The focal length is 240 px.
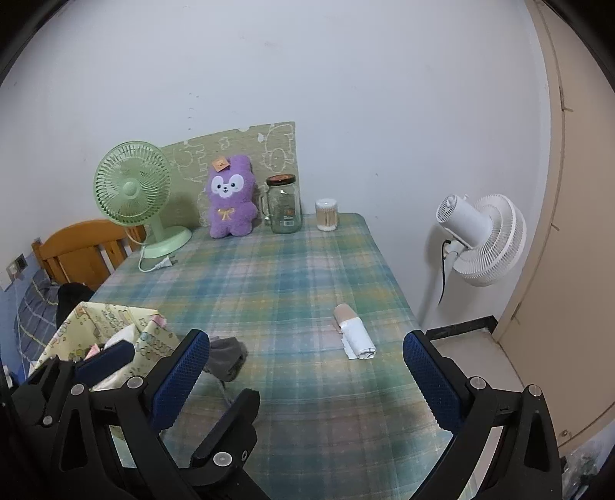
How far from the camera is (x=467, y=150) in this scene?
1.868 ft

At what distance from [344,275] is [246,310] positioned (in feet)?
0.60

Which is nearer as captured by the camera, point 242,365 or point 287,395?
point 287,395

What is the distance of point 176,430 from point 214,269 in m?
0.34

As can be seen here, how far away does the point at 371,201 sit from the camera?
2.205 ft

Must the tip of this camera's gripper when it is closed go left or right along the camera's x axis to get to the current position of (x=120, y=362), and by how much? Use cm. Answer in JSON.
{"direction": "left", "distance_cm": 13.2}

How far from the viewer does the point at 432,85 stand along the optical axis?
469 millimetres

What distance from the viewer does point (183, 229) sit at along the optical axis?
64.7 centimetres

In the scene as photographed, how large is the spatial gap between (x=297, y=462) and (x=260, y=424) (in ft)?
0.20

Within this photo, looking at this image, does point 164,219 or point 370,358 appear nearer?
point 370,358

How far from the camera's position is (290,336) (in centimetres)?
31.7

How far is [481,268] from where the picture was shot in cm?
49.7

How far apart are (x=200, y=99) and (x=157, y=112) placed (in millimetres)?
147

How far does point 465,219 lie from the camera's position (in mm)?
501

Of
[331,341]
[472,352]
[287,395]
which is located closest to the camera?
[287,395]

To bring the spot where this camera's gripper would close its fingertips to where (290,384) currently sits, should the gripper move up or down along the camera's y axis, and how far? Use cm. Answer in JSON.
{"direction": "down", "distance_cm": 10.2}

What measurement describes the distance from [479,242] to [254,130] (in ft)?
2.25

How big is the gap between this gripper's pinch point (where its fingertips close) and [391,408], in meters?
0.17

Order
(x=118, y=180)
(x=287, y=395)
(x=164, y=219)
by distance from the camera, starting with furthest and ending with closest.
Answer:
(x=164, y=219), (x=118, y=180), (x=287, y=395)

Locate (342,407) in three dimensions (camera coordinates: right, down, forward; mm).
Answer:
(40, 154, 222)

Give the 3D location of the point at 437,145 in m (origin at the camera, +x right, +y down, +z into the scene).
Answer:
(0.399, -0.363, 0.570)

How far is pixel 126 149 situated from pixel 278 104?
0.40 m

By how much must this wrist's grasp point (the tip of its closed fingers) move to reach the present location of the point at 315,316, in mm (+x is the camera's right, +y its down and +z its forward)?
(14, 39, 216)

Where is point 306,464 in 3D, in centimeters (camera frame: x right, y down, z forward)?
(0.1, 19.2, 16.8)

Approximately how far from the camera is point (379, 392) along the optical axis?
231 millimetres

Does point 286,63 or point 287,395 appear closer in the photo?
point 287,395

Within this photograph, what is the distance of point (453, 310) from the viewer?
963 mm
